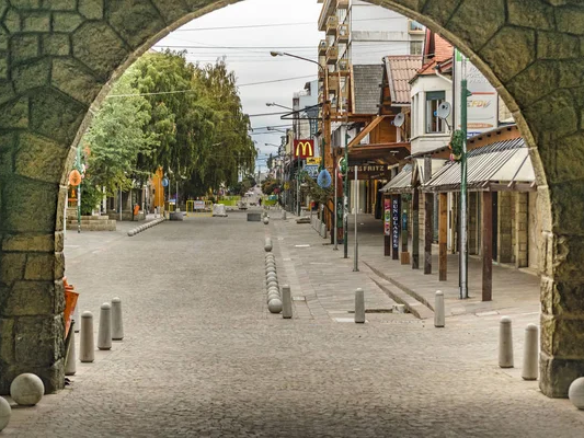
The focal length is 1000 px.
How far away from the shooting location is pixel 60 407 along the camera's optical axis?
9.19m

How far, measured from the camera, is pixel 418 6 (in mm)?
9451

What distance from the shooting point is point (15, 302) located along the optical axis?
9534mm

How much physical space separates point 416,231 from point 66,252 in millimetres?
12859

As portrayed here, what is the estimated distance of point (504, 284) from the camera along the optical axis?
21148mm

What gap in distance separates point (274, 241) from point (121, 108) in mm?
14368

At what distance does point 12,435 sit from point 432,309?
409 inches

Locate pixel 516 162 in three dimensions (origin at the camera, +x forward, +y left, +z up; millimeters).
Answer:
(19929, -4491, 1128)

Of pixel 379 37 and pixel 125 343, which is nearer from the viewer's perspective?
pixel 125 343

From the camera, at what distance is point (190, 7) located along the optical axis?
30.8ft

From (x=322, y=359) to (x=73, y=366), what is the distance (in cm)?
304

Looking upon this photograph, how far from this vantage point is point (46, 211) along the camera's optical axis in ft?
31.4

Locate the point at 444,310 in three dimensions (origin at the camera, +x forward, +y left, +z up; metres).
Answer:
(15.93, -2.44, -1.46)

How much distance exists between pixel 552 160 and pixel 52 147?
15.8 ft

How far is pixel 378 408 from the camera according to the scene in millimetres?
9152

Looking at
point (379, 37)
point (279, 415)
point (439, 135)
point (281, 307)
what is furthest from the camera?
point (379, 37)

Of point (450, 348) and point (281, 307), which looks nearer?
point (450, 348)

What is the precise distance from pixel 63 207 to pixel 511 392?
488cm

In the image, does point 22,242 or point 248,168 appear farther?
point 248,168

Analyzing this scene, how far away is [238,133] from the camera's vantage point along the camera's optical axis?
72.5 metres

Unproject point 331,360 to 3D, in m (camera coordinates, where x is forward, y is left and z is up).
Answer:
(12.15, -0.48, -1.73)

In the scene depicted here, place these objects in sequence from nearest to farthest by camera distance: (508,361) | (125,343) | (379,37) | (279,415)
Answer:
(279,415), (508,361), (125,343), (379,37)

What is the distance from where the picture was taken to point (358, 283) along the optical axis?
906 inches
